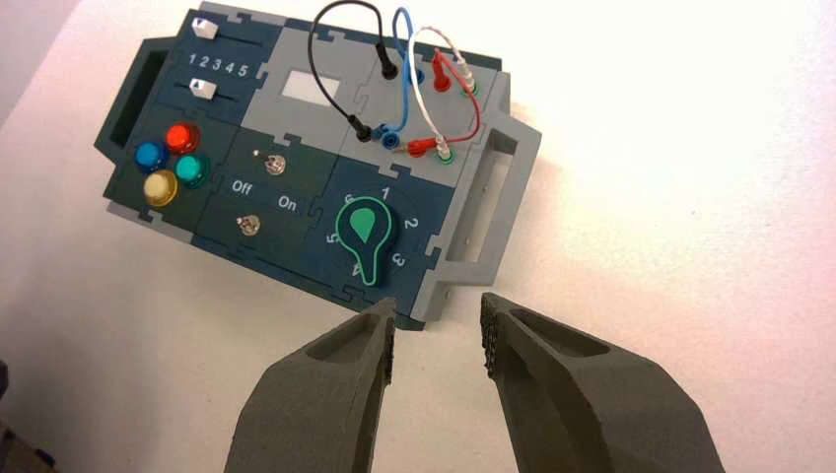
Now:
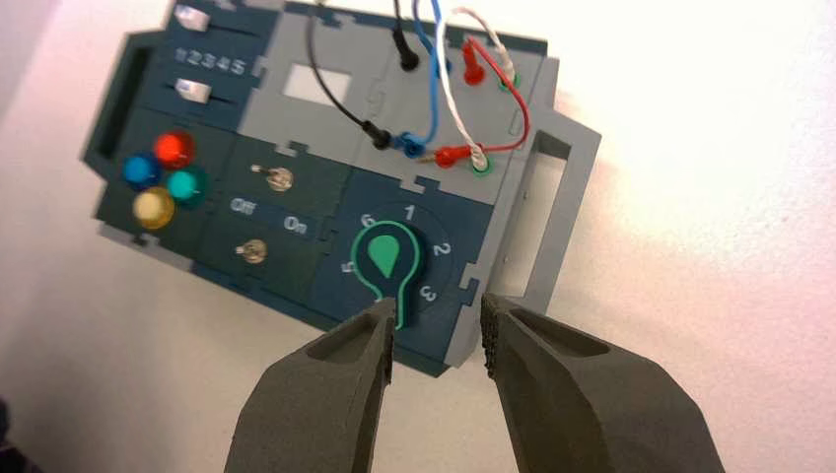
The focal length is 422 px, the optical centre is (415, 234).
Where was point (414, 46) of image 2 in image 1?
[394, 59]
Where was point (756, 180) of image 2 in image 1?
[672, 181]
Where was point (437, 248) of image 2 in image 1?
[407, 223]
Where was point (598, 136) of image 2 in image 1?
[539, 134]
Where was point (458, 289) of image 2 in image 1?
[424, 256]
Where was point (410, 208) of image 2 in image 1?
[386, 190]
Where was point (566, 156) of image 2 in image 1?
[514, 151]
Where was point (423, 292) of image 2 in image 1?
[394, 258]
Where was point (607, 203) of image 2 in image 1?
[554, 197]
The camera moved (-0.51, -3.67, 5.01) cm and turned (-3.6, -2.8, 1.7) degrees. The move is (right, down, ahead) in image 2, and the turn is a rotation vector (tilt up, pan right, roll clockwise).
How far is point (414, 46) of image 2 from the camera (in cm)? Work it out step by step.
Same point in image 1: (394, 59)
Lens distortion: small
With the camera's turn undone = (394, 59) rotated by (3.6, 2.8, -1.7) degrees = (409, 28)
Disparity in y = 28 - 46 = -18 px
Pixels from centre = 28 - 234 = -206 px
Depth = (focal length * move down - pixels from centre * move ahead) / disparity = (422 * (-3.67) - (-206) * 5.01) / (-18) = (-1548.74 - (-1032.06)) / (-18) = -516.68 / (-18) = 28.7 cm
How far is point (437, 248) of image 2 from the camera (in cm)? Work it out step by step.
Same point in image 1: (407, 223)
Lens distortion: small
With the camera's turn undone = (407, 223) rotated by (3.6, 2.8, -1.7) degrees = (427, 196)
Disparity in y = 196 - 248 = -52 px
Pixels from centre = 196 - 234 = -38 px
Depth = (focal length * move down - pixels from centre * move ahead) / disparity = (422 * (-3.67) - (-38) * 5.01) / (-52) = (-1548.74 - (-190.38)) / (-52) = -1358.36 / (-52) = 26.1 cm
